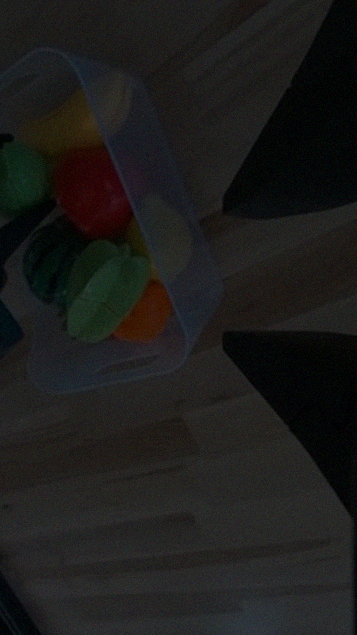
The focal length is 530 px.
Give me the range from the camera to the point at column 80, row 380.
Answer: 14.0 inches
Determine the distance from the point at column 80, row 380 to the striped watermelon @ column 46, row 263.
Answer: 3.2 inches
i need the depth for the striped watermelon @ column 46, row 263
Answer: 13.7 inches
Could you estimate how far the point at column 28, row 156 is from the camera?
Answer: 12.8 inches
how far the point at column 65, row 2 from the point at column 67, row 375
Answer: 9.8 inches
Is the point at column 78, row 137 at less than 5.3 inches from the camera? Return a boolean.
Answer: false
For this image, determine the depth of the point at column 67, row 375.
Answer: 14.4 inches
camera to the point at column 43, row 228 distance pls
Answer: 14.0 inches
